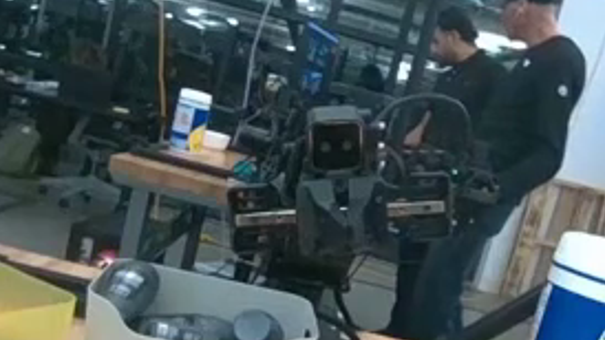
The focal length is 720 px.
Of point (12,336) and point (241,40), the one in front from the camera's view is point (12,336).
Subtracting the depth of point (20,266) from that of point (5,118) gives 351.6 centimetres.
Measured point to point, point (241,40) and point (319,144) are 361.4 centimetres apart.
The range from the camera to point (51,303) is 60.3 centimetres.
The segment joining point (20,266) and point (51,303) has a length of 26.1 centimetres.
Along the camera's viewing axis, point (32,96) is 426.8 centimetres out.
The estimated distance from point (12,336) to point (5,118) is 412.6 centimetres.
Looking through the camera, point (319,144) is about 60.9 centimetres away.
